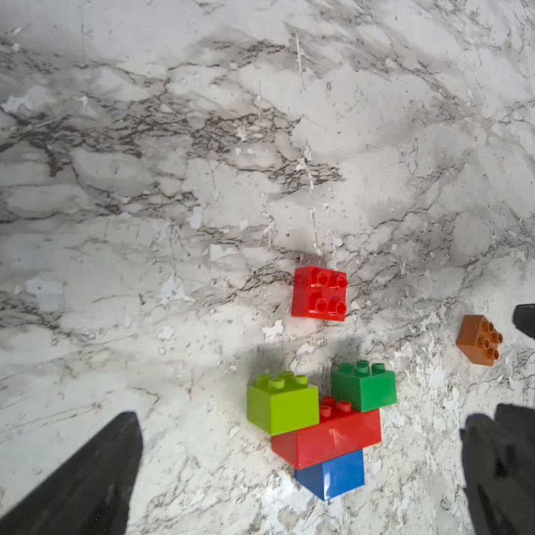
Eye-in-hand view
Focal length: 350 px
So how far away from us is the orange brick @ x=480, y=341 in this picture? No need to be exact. 31 cm
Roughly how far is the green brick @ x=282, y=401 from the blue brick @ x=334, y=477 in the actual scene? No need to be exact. 6 cm
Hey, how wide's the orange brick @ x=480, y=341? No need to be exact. 4 cm
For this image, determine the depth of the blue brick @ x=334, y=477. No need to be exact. 20 cm
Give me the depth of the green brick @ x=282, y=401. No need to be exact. 19 cm
